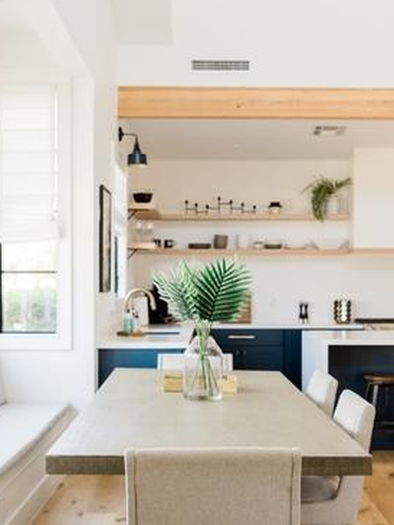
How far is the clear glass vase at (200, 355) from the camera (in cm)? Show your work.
Endpoints: (203, 320), (203, 400)
Physical size ~ 33.3 cm
Size in the image = 400 - 320 = 80 px
Focal length ~ 670 px
Depth = focal length * physical size / size in the image = 670 * 33.3 / 80 = 278.9 cm
